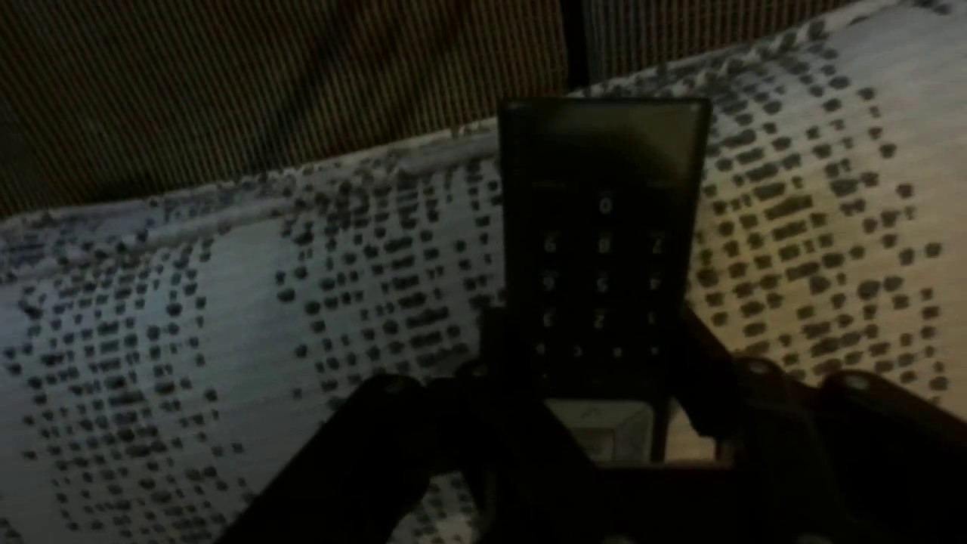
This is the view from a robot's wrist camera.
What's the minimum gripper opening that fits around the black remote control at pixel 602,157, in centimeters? 4.5 centimeters
